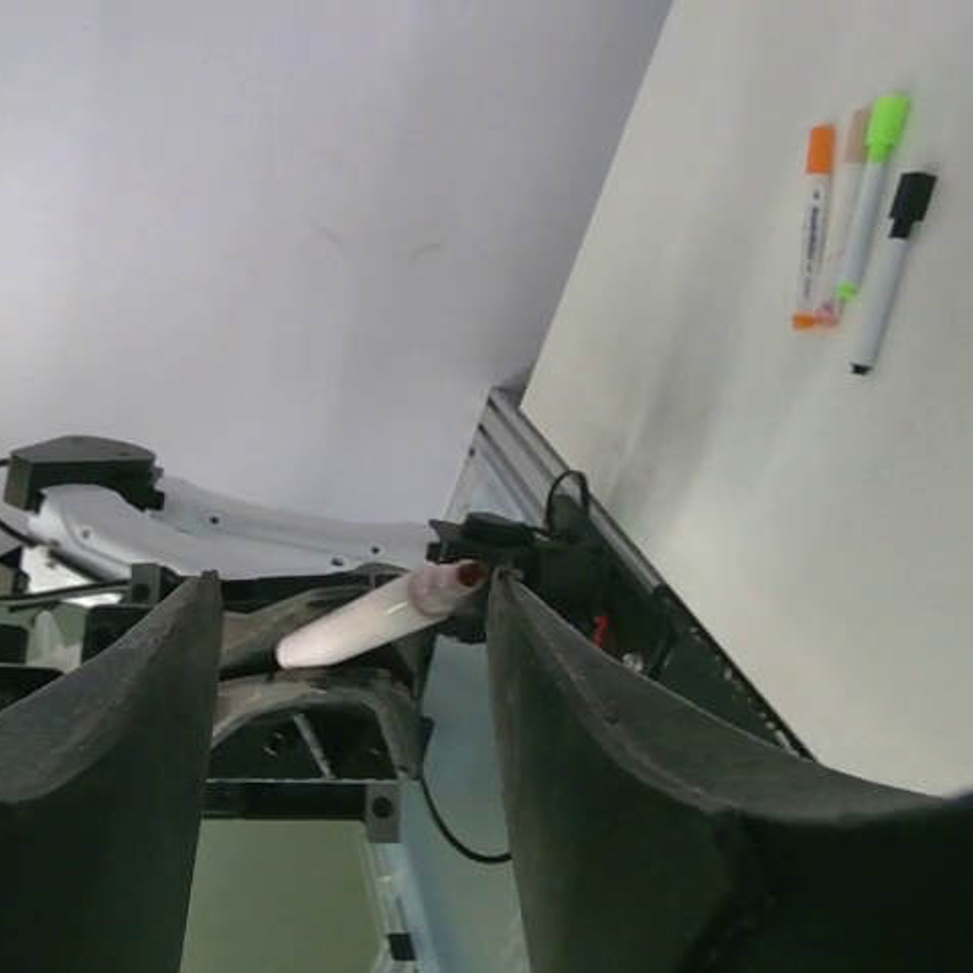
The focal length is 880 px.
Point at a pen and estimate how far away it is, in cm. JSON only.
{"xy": [917, 183], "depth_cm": 43.8}
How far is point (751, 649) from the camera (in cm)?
51.0
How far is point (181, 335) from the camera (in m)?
0.84
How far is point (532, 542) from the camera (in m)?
0.63
